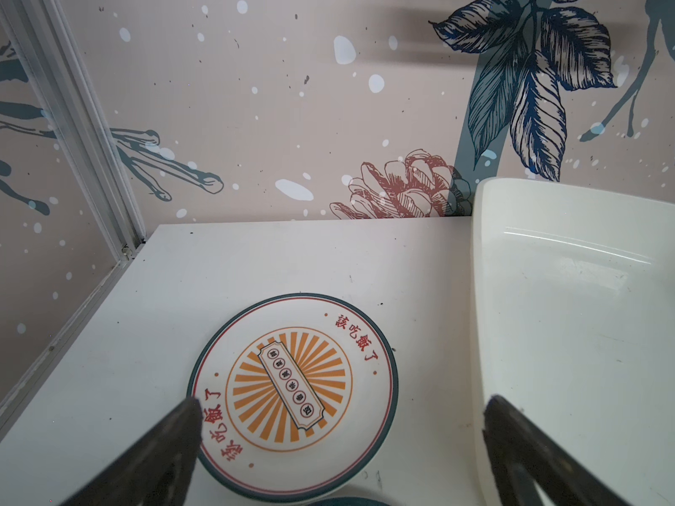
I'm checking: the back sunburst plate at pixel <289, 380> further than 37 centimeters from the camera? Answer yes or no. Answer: no
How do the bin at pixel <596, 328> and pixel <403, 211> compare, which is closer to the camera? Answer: The bin at pixel <596, 328> is closer to the camera.
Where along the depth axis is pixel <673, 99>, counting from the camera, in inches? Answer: I'd estimate 18.6 inches.
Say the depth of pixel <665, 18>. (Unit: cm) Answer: Roughly 40.8 centimeters from the viewpoint.
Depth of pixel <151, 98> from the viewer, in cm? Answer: About 38.8 centimeters from the camera.
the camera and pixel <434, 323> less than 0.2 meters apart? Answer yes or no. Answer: no
